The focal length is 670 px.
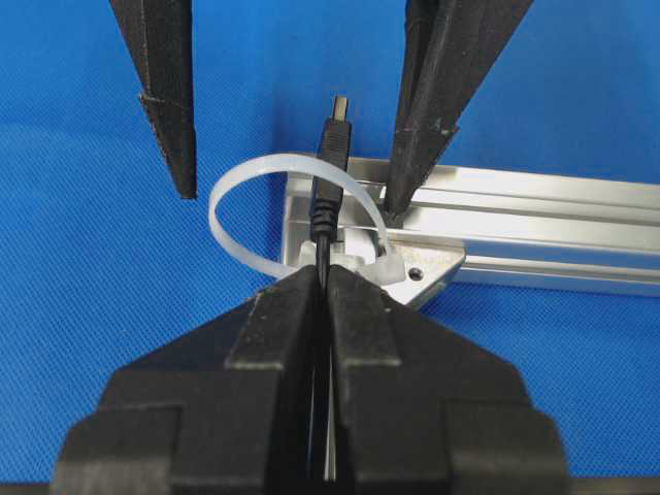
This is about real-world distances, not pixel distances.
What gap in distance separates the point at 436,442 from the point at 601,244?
0.511 ft

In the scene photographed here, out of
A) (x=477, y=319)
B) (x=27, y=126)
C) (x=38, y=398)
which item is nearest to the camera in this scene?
(x=38, y=398)

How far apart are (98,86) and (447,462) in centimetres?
23.1

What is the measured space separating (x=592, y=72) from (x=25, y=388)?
26.4 cm

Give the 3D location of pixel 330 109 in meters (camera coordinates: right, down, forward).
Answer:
(0.002, -0.059, 0.271)

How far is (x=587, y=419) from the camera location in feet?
0.70

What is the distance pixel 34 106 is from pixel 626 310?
0.23 meters

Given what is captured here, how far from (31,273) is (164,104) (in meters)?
0.10

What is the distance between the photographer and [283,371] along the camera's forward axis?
3.75 inches

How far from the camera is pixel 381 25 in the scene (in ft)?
0.99

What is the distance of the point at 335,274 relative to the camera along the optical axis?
0.15m

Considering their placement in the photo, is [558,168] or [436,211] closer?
[436,211]

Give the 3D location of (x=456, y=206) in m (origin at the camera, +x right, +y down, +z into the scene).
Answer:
(0.042, -0.016, 0.215)

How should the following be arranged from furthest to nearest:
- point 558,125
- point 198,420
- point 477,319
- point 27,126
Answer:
point 558,125 > point 27,126 > point 477,319 > point 198,420

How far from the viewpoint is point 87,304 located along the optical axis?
0.699ft

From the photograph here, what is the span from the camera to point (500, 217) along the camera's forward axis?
214mm

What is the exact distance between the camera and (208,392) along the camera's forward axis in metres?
0.08

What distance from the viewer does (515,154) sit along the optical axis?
0.27m

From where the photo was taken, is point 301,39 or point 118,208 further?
point 301,39

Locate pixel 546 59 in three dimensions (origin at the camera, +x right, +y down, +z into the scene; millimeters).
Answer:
(100, -90, 303)

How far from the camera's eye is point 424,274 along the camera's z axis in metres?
0.21

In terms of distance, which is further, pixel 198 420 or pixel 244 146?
pixel 244 146

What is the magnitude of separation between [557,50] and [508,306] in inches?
5.63
